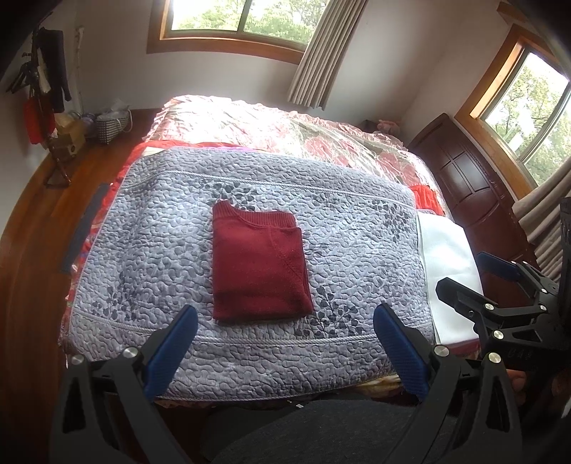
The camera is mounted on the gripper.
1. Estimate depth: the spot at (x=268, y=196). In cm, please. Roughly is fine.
About 68 cm
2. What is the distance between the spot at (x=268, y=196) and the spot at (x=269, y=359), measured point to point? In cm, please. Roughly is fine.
About 47 cm
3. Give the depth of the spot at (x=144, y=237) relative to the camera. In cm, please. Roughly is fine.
About 51 cm
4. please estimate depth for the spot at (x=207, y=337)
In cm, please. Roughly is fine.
About 43 cm
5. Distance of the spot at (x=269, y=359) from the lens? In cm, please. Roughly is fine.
About 46 cm
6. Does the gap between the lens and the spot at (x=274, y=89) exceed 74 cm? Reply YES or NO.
YES
